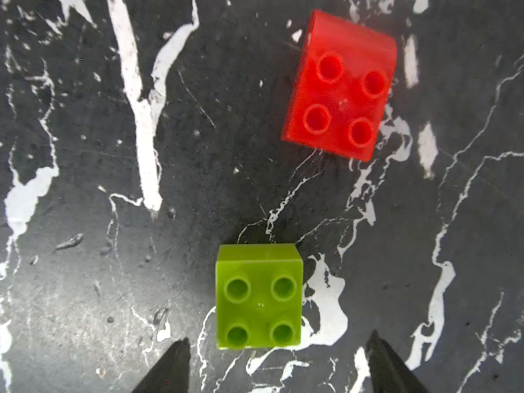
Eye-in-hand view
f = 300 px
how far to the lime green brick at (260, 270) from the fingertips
1.1 in.
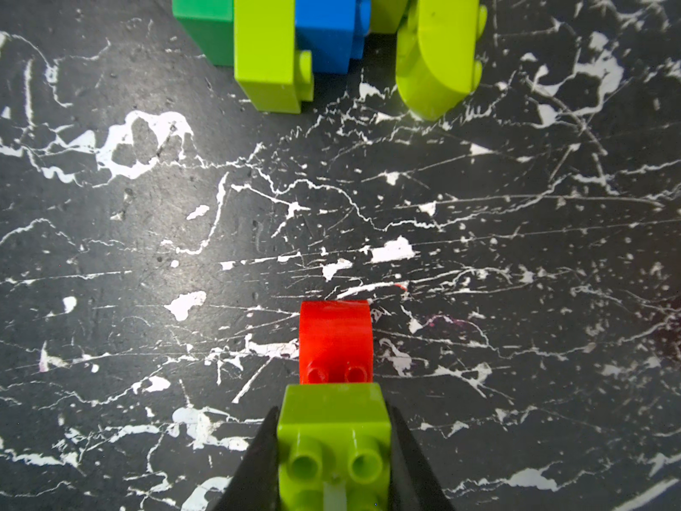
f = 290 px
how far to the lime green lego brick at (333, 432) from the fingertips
0.8 in.
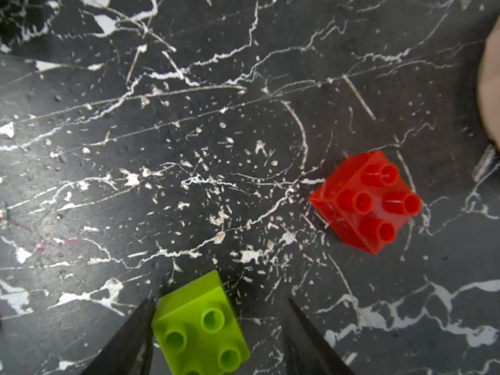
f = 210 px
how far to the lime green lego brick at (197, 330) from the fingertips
0.6 in.
